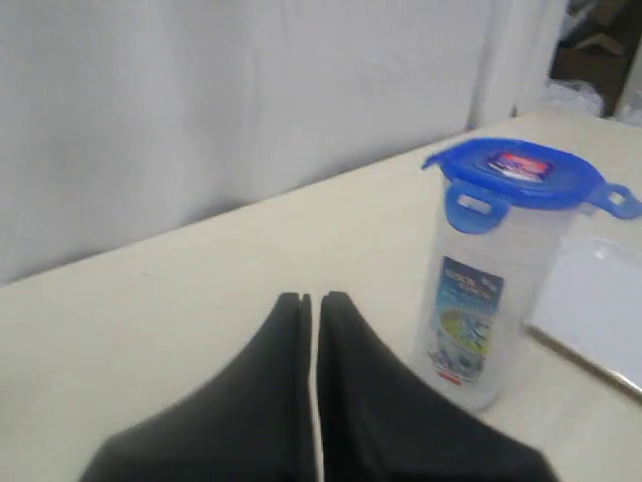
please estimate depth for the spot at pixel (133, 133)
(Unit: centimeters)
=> About 47.8 centimeters.
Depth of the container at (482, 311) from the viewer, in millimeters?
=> About 300 millimeters.
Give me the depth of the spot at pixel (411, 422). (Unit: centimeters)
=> About 6.4 centimeters.
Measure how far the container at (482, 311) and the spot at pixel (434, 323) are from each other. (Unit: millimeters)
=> About 36 millimeters.
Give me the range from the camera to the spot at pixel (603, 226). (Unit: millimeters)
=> About 584 millimeters.
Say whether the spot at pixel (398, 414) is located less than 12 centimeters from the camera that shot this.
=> Yes.
